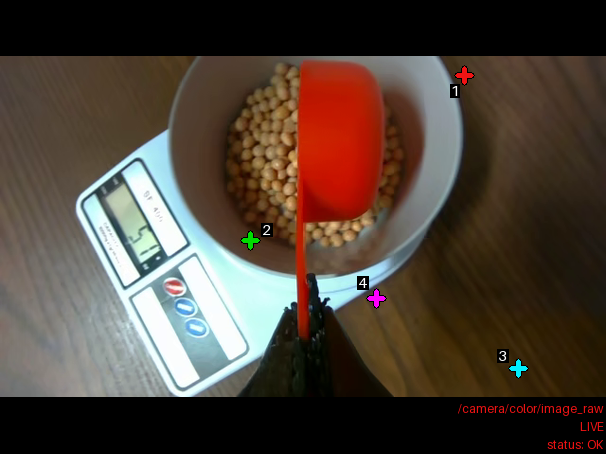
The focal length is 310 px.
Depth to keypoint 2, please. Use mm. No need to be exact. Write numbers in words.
one hundred forty-six millimetres

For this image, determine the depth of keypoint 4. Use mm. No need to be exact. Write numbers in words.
one hundred ninety-seven millimetres

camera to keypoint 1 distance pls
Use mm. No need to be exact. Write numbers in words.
two hundred six millimetres

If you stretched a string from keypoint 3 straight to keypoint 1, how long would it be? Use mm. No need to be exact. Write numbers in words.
one hundred ninety-two millimetres

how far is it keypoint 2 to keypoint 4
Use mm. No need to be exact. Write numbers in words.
ninety-eight millimetres

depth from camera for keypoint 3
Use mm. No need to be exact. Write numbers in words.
one hundred eighty-seven millimetres

